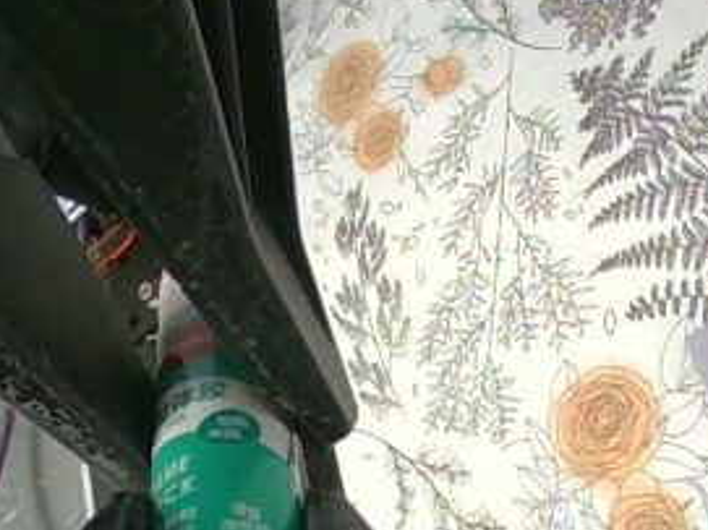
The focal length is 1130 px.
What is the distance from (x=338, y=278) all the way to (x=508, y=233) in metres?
0.086

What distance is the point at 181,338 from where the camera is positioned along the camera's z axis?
159 mm

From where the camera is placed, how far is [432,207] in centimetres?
47.4

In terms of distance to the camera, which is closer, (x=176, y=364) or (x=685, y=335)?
(x=176, y=364)

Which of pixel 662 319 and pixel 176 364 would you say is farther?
pixel 662 319

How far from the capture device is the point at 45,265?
147 millimetres

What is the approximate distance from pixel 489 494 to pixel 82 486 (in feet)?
0.816

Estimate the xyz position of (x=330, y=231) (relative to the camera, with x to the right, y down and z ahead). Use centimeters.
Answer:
(-1.2, -1.4, 50.9)

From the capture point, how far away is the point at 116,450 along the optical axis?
0.483 feet

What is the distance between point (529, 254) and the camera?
434 millimetres

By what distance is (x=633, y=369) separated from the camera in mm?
390

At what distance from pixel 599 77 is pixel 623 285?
0.085 m

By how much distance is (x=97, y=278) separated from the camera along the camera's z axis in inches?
6.37

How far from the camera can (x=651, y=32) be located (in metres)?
0.430

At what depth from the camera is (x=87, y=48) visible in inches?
4.20

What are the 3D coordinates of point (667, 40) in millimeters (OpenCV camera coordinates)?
(110, -79, 425)

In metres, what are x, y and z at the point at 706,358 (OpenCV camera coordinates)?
(0.112, 0.031, 0.374)

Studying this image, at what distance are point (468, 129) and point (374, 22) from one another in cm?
8.9

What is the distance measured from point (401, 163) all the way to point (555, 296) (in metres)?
0.107

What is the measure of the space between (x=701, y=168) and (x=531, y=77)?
0.088 meters
